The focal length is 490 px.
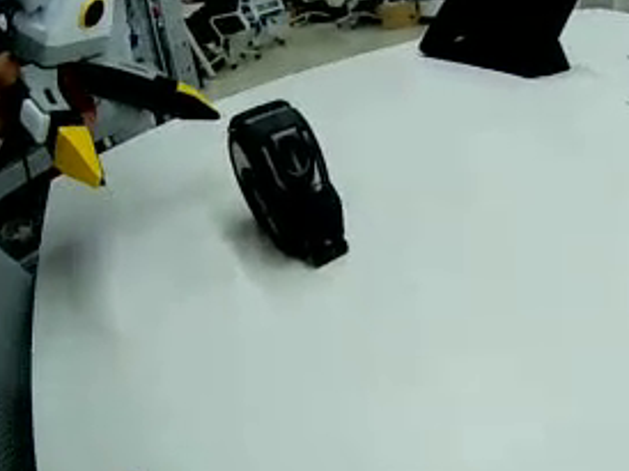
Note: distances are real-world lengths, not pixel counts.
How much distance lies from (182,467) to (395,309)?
0.439ft

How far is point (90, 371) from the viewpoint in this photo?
26.5 cm

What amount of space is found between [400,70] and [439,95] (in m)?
0.137

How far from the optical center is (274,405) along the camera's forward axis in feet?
0.706

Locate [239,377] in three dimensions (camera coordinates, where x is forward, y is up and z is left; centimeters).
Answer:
(23.5, -7.0, 3.9)

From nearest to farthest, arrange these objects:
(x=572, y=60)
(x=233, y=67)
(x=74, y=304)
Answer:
(x=74, y=304) → (x=572, y=60) → (x=233, y=67)

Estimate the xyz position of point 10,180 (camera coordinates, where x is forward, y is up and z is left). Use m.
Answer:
(0.997, 0.135, 0.737)

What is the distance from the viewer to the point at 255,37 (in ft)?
15.333

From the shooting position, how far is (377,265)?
28.4 centimetres

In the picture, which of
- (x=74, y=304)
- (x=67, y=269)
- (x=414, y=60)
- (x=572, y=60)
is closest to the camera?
(x=74, y=304)

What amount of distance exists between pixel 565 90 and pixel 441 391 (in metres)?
0.420

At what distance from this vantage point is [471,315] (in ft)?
0.761

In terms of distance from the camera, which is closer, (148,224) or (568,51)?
(148,224)

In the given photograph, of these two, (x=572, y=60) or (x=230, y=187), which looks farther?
(x=572, y=60)

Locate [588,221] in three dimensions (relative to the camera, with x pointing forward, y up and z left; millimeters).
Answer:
(272, 10, -171)

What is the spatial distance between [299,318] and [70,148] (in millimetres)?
182

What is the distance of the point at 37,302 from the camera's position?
1.140 feet

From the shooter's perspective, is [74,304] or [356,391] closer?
[356,391]

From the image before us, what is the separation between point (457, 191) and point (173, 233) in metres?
0.221

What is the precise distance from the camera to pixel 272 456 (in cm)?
19.2

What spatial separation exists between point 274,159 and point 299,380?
0.127m

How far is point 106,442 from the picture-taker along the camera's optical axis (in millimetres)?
217

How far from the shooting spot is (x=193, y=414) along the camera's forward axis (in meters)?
0.221
